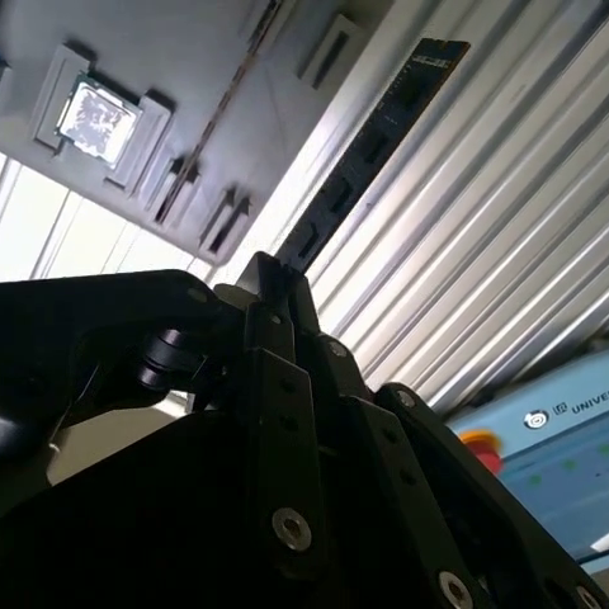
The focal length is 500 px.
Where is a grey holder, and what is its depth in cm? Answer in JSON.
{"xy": [149, 131], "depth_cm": 27.6}
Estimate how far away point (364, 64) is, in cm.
27.3
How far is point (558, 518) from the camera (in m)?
0.409
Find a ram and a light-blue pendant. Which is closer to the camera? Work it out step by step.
Ram: at (372, 145), depth ≈ 13.5 cm
Light-blue pendant: at (588, 433), depth ≈ 36.2 cm
Comparison: 13.5 < 36.2
Closer to the camera: ram
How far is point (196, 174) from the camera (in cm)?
29.2
